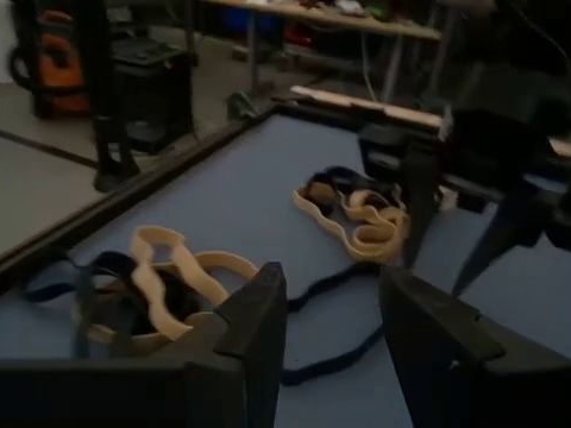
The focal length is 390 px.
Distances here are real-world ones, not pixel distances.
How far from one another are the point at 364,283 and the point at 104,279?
0.704 ft

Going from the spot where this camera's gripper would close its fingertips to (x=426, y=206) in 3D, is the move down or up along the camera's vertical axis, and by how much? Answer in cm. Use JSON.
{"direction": "up", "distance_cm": 2.5}

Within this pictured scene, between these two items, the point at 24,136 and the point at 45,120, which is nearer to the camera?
the point at 24,136

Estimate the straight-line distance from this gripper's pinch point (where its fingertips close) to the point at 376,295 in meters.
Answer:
0.24

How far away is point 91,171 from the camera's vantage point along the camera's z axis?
2.12 meters

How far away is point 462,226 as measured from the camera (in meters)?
0.43

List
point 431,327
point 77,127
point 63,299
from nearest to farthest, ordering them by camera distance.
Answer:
point 431,327 < point 63,299 < point 77,127

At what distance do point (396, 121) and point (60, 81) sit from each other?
2.50 m

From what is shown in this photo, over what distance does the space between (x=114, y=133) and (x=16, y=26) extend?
1.40m

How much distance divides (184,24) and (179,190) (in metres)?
3.84

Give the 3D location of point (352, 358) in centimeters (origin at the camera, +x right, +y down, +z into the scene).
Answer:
(4.9, 10.5, 27.6)

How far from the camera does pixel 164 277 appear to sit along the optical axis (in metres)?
0.28

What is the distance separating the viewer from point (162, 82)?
2.19m

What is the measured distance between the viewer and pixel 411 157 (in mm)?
279

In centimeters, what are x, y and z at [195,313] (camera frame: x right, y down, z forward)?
(-6.5, 7.3, 28.3)

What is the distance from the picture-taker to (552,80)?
0.21 metres

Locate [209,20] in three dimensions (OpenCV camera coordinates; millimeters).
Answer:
(-797, -2054, 4127)

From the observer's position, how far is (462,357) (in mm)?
62

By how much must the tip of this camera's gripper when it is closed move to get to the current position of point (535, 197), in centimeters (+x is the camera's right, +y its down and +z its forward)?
(14.6, -3.0, 12.9)

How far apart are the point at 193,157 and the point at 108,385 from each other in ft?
1.59

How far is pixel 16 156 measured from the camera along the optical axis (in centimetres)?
219.3

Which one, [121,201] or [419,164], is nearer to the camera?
[419,164]

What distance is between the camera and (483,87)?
23.3cm

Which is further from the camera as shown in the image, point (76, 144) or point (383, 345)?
point (76, 144)

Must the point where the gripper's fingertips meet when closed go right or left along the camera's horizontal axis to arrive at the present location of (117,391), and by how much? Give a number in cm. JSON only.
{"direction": "left", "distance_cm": 3.0}

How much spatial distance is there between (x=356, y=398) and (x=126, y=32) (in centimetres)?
414.7

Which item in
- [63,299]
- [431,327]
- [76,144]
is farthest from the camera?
[76,144]
